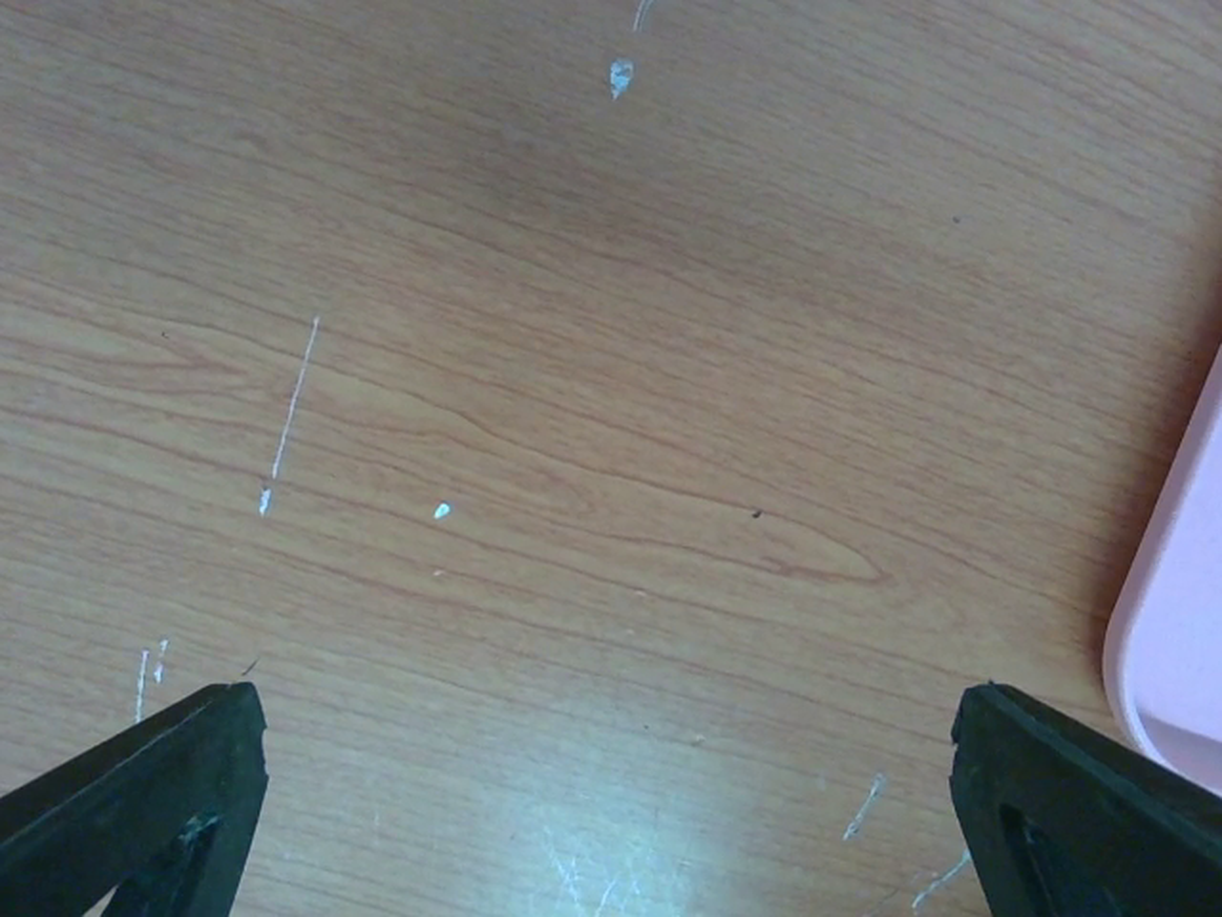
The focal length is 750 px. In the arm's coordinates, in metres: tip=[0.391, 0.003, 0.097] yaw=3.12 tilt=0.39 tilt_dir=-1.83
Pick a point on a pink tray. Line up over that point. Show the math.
Pink tray: at (1165, 631)
Going straight down, the gripper lands at: (576, 589)
Offset right in the picture: about 0.149 m
Offset up in the picture: about -0.014 m
Picture right, in the arm's axes = (cos(yaw), sin(yaw)) = (cos(3.12), sin(3.12)) = (-1.000, 0.022)
Picture up, in the arm's axes = (-sin(yaw), cos(yaw)) = (-0.022, -1.000)
Move = offset right * picture right + offset up * picture up = 0.149 * (-1.000, 0.022) + (-0.014) * (-0.022, -1.000) = (-0.149, 0.017) m
Target = tip + move = (0.391, 0.003) + (-0.149, 0.017) = (0.242, 0.020) m
Length of the move = sqrt((-0.149)^2 + 0.017^2) = 0.150 m
Lined up already (within 0.02 m)? 0.150 >= 0.02, so no
